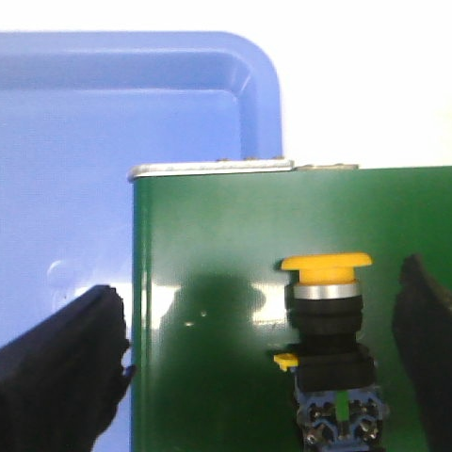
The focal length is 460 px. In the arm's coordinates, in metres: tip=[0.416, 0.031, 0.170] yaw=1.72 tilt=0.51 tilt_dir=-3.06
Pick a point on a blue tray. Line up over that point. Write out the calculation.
Blue tray: at (64, 110)
Spot straight below the gripper: (246, 312)
Error right in the image ≈ -0.111 m
Error up in the image ≈ 0.112 m
Image right, in the arm's axes = (cos(yaw), sin(yaw)) = (cos(1.72), sin(1.72)) = (-0.149, 0.989)
Image up, in the arm's axes = (-sin(yaw), cos(yaw)) = (-0.989, -0.149)
Move = error right × image right + error up × image up = -0.111 × (-0.149, 0.989) + 0.112 × (-0.989, -0.149) = (-0.094, -0.126) m
Goal = tip + move = (0.416, 0.031) + (-0.094, -0.126) = (0.322, -0.095) m
Length of the move = √((-0.094)² + (-0.126)²) = 0.157 m
Already lined up (within 0.02 m)? 0.157 ≥ 0.02, so no
